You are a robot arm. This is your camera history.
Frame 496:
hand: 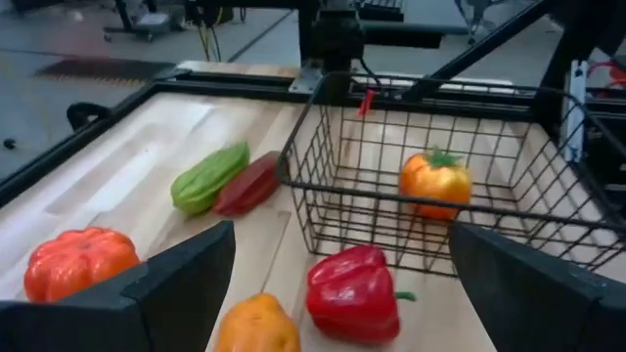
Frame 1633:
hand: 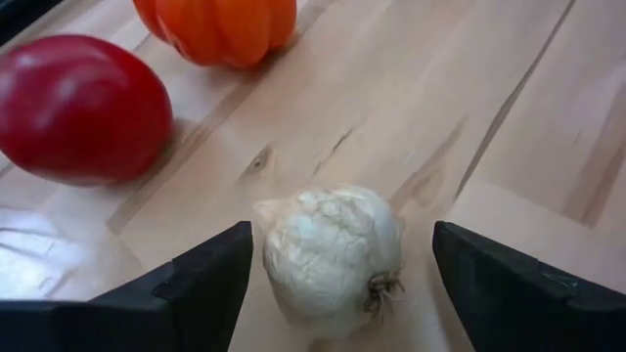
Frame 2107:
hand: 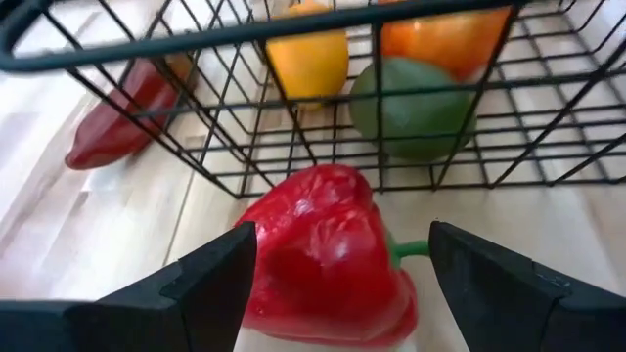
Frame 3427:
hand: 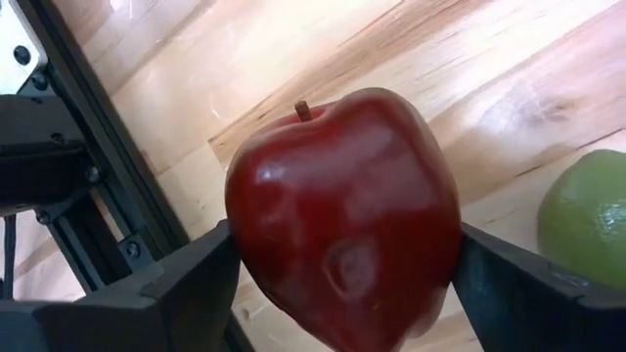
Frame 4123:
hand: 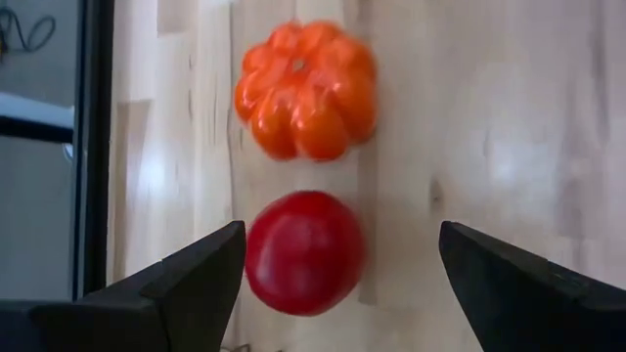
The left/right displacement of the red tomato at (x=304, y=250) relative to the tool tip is 0.016 meters to the left.
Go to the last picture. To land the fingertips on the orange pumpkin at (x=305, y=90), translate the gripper 0.015 meters to the left, 0.043 meters up and 0.063 meters forward.
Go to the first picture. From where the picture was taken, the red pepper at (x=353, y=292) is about 0.237 meters away.
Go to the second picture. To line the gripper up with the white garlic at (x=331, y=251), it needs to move 0.006 meters to the left.
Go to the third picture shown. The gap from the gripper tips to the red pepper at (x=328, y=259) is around 0.015 meters.
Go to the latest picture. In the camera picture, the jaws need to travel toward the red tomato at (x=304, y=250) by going down.
